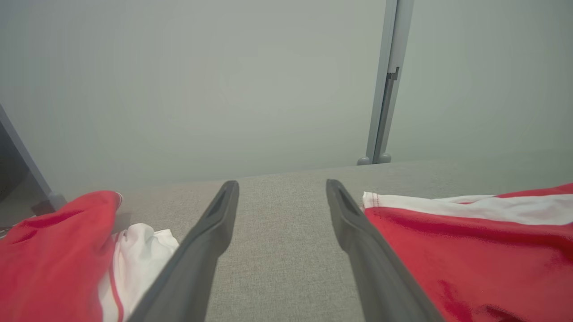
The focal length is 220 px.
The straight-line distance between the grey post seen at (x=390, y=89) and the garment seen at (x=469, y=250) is 51 cm.
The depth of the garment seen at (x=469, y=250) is 21 cm.
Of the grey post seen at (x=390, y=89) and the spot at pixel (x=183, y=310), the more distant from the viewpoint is the grey post seen at (x=390, y=89).
